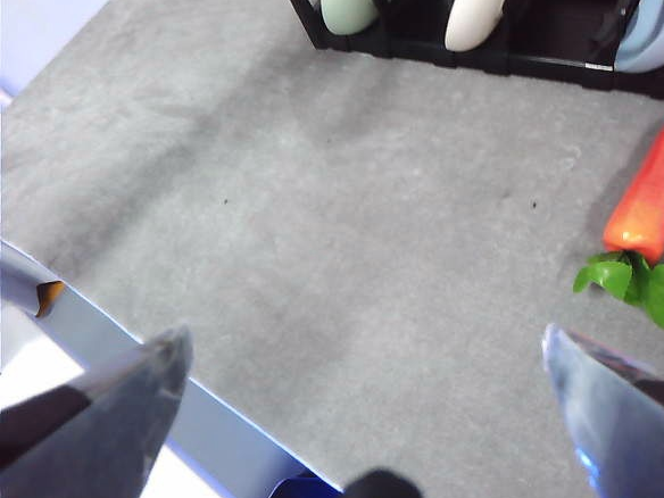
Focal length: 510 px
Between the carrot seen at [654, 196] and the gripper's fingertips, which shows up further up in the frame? The carrot seen at [654, 196]
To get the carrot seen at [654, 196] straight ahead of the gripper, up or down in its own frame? Down
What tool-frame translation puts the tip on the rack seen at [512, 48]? Right: 131mm, up: 65mm and forward: 396mm
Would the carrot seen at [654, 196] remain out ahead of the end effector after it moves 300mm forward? No
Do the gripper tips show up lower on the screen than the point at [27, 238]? Yes
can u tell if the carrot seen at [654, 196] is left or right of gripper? Right
